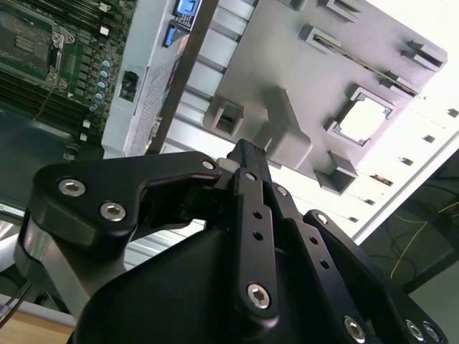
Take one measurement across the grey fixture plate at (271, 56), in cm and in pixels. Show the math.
Real size ~ 21.5 cm
Edges: (239, 43), (397, 117)
Size in the image = sqrt((397 - 239)**2 + (117 - 43)**2) = 174 px
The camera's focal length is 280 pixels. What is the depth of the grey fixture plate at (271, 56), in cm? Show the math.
Depth = focal length * real size / size in the image = 280 * 21.5 / 174 = 34.6 cm
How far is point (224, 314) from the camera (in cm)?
6.3
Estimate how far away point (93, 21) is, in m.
0.299
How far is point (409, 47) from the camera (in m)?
0.311
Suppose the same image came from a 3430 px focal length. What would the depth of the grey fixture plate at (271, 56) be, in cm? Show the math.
Depth = focal length * real size / size in the image = 3430 * 21.5 / 174 = 423.8 cm
